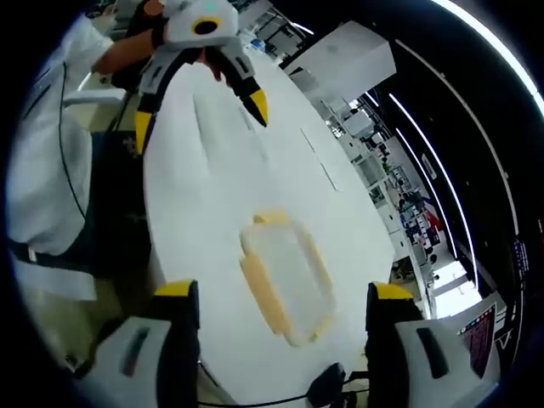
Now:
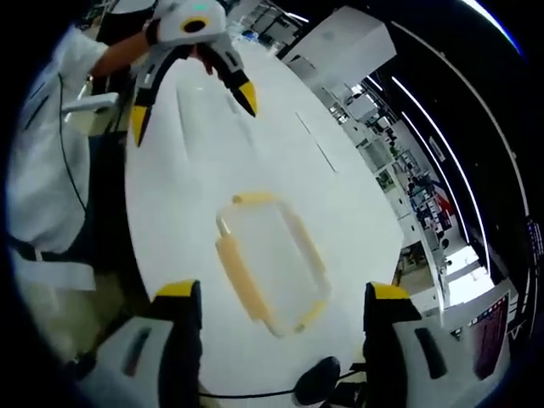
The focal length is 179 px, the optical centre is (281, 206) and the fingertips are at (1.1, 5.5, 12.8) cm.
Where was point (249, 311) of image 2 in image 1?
[272, 325]
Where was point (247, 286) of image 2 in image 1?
[271, 302]
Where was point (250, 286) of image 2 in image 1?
[272, 303]
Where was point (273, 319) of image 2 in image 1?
[290, 331]
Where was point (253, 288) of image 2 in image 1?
[275, 305]
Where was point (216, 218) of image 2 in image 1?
[240, 238]
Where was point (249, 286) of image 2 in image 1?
[272, 301]
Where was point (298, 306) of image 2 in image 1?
[310, 318]
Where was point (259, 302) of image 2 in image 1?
[279, 316]
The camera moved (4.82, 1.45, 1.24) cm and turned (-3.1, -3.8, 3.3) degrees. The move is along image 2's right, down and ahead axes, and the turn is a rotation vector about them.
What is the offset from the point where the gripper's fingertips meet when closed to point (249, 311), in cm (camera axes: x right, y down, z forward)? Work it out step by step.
Match in image 1: (272, 325)
Lens distortion: too large to triangulate
Depth ≈ 19.1 cm
Right of the camera ≈ -3.9 cm
Down from the camera ≈ 12.8 cm
Offset = (right, down, depth) - fingertips = (-3.9, 12.8, 19.1) - (1.1, 5.5, 12.8) = (-5.0, 7.3, 6.3) cm
If I closed now, would that point be between the fingertips? no
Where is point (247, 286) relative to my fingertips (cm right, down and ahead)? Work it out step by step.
Match in image 1: (271, 302)
Lens distortion: small
Corrected for the turn = (271, 302) rotated by (3.1, 3.8, -3.3) degrees = (288, 290)
Disparity in x = 288 - 247 = 41 px
Pixels from centre = 288 - 281 = 7 px
Depth = (focal length * move right - pixels from centre * move ahead) / disparity = (179 * 4.82 - 7 * 1.24) / 41 = (862.78 - 8.68) / 41 = 854.1 / 41 = 20.8 cm
Right of the camera ≈ -4.3 cm
Down from the camera ≈ 10.1 cm
Offset = (right, down, depth) - fingertips = (-4.3, 10.1, 20.8) - (1.1, 5.5, 12.8) = (-5.4, 4.6, 8.0) cm
If I closed now, would that point be between the fingertips? no
